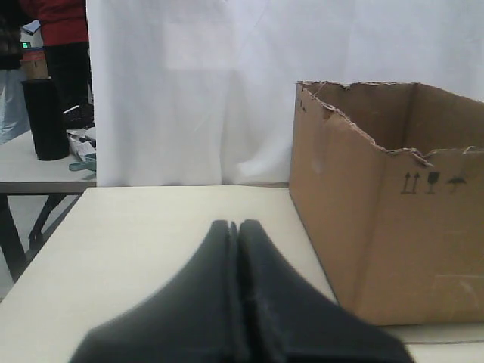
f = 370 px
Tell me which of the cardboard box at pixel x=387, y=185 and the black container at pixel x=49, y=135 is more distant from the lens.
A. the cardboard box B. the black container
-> B.
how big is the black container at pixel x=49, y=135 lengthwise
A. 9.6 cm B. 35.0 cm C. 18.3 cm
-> C.
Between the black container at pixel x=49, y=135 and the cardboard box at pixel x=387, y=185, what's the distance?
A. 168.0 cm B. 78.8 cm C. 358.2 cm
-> B.
